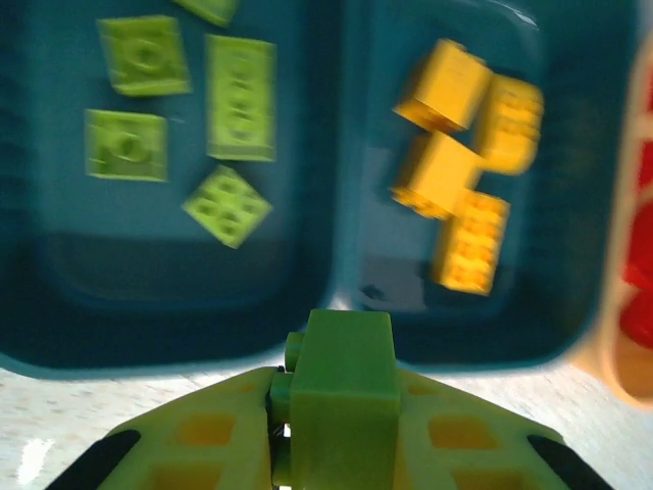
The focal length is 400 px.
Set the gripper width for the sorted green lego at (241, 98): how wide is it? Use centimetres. 3.5
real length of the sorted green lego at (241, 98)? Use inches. 2.5
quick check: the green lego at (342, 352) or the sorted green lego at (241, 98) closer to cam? green lego
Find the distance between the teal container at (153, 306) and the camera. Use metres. 0.223
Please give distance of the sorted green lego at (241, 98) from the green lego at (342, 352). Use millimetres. 177
